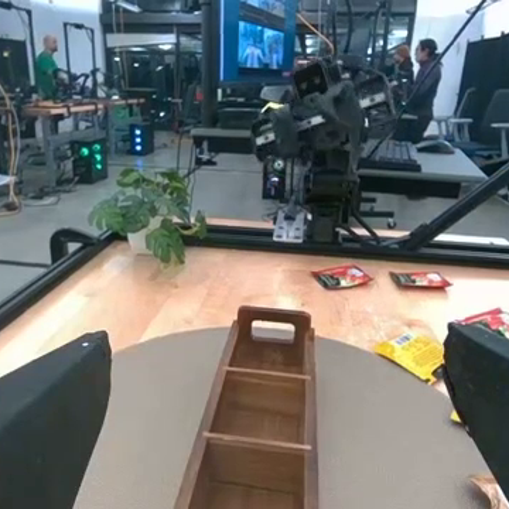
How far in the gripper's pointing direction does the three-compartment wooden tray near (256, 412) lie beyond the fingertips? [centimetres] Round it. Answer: 21
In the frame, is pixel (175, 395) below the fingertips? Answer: yes
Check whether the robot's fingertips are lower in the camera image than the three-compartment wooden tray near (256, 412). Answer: no
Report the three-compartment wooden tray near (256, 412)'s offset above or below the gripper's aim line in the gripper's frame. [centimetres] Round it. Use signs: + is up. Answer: -19
